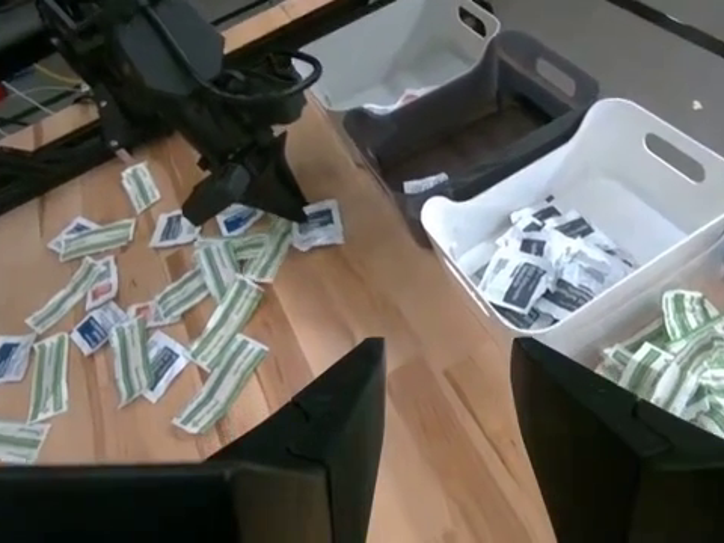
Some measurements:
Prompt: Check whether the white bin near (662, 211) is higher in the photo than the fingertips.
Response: Yes

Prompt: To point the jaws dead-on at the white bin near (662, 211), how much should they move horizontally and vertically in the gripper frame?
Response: Right by 0.198 metres, down by 0.040 metres

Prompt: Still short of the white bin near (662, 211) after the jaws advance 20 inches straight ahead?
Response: No

